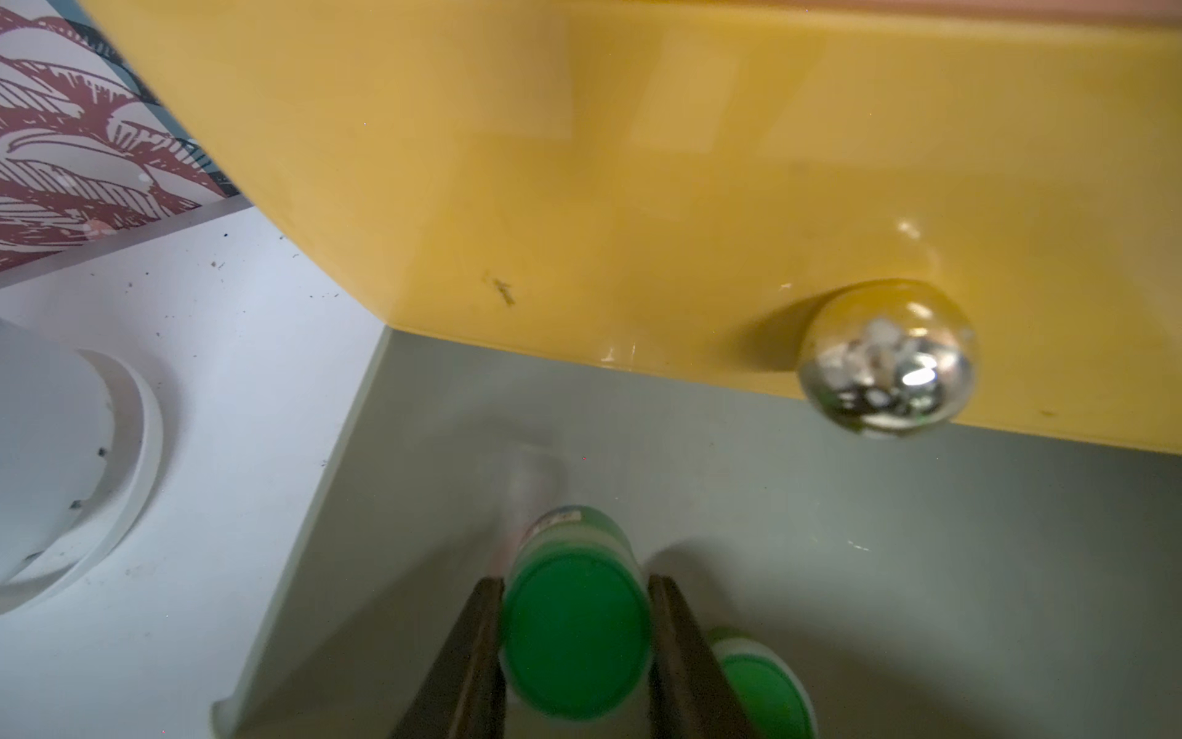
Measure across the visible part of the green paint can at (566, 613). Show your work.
Physical size ≈ 2.9 cm
Opposite edges: (502, 613), (649, 613)
Size in the image = 649 - 502 = 147 px
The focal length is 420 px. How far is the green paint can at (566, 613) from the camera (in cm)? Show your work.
Depth = focal length × physical size / size in the image = 420 × 2.9 / 147 = 8.3 cm
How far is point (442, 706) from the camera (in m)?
0.062
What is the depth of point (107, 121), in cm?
24.6
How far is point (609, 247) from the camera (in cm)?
6.4
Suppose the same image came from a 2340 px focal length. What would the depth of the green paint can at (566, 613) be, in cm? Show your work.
Depth = focal length × physical size / size in the image = 2340 × 2.9 / 147 = 46.2 cm
